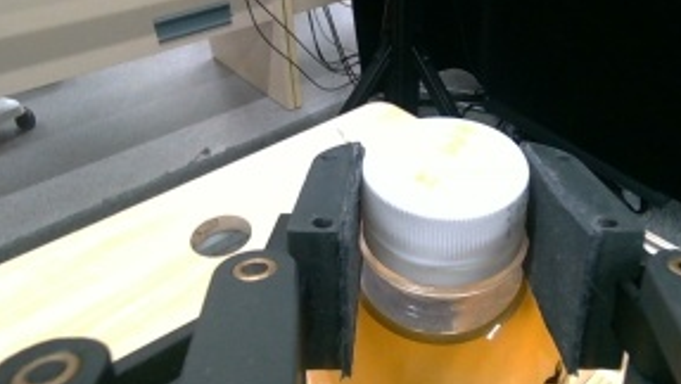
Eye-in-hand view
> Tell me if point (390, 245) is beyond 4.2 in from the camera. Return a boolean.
False
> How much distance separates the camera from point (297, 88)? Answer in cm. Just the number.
171.3
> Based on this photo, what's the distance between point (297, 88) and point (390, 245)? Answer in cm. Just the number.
167.8
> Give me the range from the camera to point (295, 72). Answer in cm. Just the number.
166.8
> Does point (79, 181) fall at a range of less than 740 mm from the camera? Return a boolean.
False
